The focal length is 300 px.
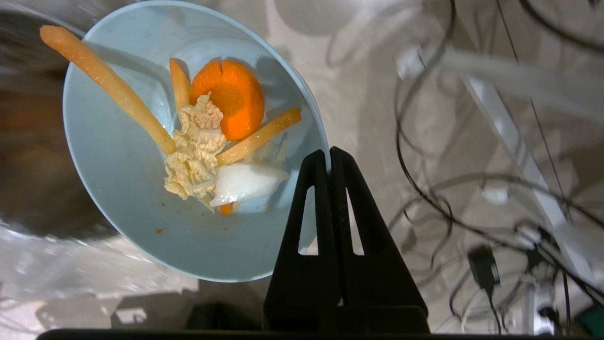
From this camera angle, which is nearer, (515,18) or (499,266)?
(515,18)

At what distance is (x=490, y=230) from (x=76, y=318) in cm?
100.3

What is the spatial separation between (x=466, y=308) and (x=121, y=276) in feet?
2.86

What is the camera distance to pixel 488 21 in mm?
487

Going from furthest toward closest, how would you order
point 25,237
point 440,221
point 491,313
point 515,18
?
point 491,313
point 440,221
point 515,18
point 25,237

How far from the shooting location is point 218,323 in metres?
0.67

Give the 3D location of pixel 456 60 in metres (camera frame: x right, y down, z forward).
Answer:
(0.190, -0.140, 0.375)

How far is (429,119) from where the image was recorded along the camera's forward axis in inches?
21.92

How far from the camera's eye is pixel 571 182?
636 millimetres

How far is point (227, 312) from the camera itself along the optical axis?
2.308 ft

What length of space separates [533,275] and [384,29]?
718 mm

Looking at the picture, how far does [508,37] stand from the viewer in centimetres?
49.8

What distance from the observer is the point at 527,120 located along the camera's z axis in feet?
1.86

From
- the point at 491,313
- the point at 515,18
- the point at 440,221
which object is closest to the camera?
the point at 515,18

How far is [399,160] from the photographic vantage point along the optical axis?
1.938 ft

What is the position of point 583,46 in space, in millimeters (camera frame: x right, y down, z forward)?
(478, -215, 511)

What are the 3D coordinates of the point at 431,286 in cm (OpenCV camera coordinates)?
(32.2, 29.1, 76.1)

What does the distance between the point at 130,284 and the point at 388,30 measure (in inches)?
29.60

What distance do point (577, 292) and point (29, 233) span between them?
1.14 m

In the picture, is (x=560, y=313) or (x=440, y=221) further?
(x=560, y=313)

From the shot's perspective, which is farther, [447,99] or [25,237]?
[447,99]

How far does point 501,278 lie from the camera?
30.17 inches

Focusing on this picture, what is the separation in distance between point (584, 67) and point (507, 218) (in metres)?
0.33
